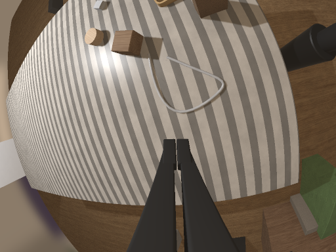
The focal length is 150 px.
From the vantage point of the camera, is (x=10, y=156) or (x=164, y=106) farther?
(x=10, y=156)

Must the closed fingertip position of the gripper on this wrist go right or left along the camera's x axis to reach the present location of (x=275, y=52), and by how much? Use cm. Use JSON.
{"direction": "right", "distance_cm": 21.9}

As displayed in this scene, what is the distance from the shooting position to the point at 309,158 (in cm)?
83.2

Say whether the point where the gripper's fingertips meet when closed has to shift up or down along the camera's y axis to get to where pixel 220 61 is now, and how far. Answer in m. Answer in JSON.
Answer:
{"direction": "up", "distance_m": 0.149}

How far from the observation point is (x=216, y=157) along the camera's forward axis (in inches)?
13.06

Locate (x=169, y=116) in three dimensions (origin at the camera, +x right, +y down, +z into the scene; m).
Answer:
(0.004, -0.022, 0.348)

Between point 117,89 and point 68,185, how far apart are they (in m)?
0.560

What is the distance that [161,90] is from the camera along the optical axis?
341 millimetres

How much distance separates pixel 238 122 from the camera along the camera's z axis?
0.300m

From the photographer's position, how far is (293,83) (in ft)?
2.715

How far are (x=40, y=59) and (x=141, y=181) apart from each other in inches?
27.82

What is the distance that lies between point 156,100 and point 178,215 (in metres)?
1.434

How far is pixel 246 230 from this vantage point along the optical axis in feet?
3.870

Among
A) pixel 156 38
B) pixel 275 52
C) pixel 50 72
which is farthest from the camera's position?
pixel 50 72

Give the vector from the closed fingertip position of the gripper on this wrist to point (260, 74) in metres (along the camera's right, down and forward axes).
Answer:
(0.183, -0.123, 0.125)

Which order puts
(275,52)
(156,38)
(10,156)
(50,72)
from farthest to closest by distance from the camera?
(10,156)
(50,72)
(156,38)
(275,52)

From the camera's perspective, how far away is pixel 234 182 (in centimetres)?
33.0

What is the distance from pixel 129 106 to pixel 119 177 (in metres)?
0.229

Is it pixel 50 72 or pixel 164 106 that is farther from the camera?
pixel 50 72

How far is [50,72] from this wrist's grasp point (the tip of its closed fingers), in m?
0.641

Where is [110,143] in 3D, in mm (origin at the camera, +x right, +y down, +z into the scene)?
(-168, 51, 424)

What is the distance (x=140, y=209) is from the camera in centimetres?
154.0

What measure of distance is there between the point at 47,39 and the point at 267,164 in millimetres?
922

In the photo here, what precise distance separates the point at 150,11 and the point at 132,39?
10.0 centimetres

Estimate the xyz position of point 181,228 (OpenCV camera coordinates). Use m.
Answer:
(0.149, 1.135, 1.423)

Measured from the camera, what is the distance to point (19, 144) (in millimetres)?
793
